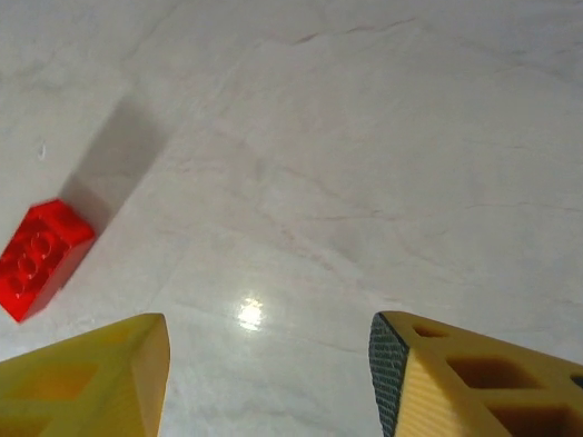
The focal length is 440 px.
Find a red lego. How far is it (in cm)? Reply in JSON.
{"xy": [51, 241], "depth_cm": 22.5}
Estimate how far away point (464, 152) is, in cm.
18.4
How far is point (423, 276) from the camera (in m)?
0.20
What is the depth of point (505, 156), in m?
0.18
